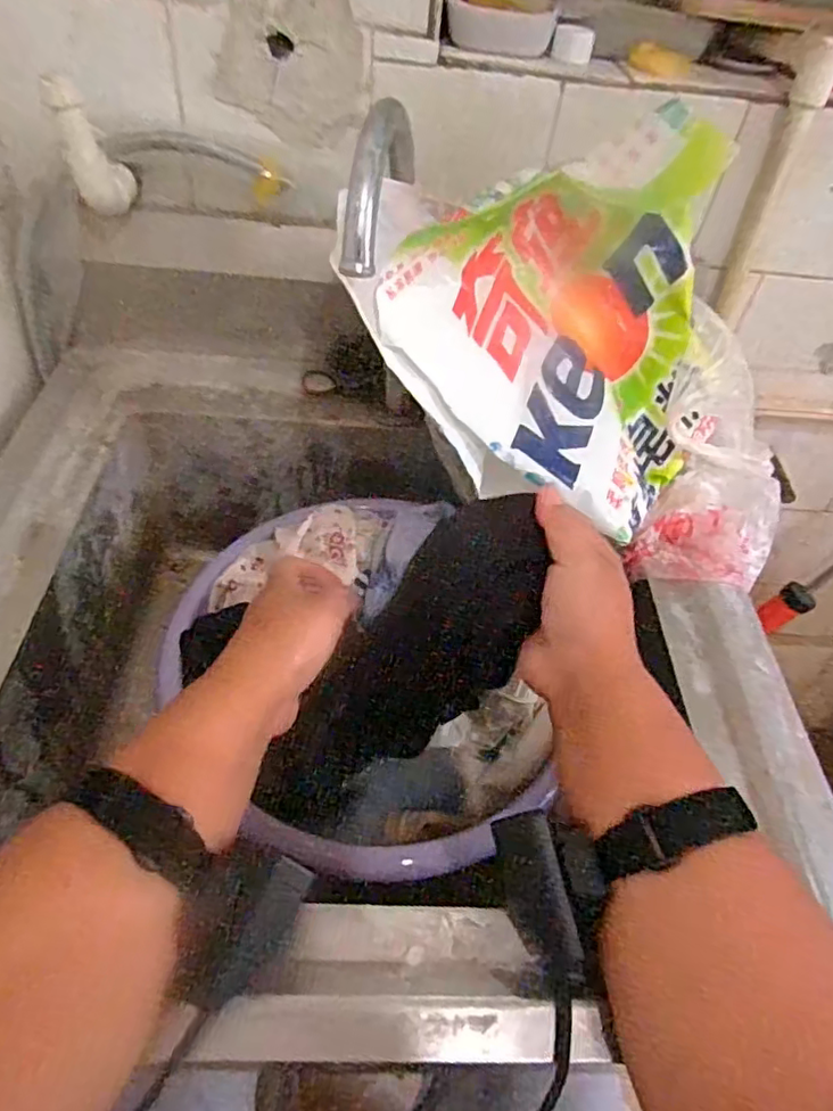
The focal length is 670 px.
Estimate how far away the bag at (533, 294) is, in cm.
49.1
